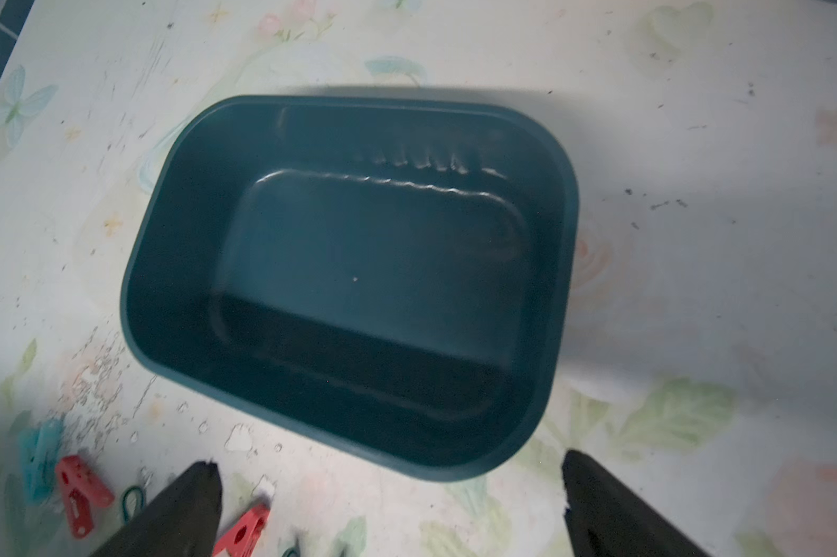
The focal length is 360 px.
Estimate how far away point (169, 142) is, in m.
0.34
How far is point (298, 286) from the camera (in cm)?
25.8
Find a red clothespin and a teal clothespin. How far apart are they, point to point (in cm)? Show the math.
Red clothespin: at (82, 489), depth: about 26.3 cm
Teal clothespin: at (36, 439), depth: about 29.5 cm
Difference in the image plane: about 6.9 cm
Depth difference = 29.5 - 26.3 = 3.2 cm
Total distance = sqrt(difference in the image plane^2 + depth difference^2) = sqrt(6.9^2 + 3.2^2) = 7.6 cm
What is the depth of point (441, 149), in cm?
22.1
